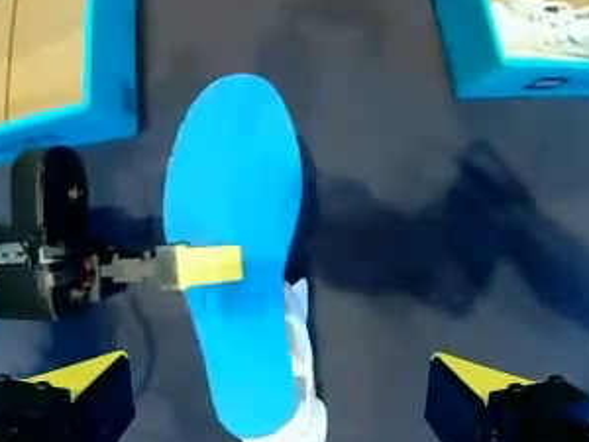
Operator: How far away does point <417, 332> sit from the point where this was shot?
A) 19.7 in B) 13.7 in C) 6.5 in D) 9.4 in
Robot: A)
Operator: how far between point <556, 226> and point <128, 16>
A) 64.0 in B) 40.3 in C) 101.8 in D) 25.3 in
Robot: D)
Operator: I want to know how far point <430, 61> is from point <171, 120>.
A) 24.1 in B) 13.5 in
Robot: B)
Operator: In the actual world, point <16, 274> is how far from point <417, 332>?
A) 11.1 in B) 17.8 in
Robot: B)
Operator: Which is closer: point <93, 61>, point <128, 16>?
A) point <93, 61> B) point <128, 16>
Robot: A)
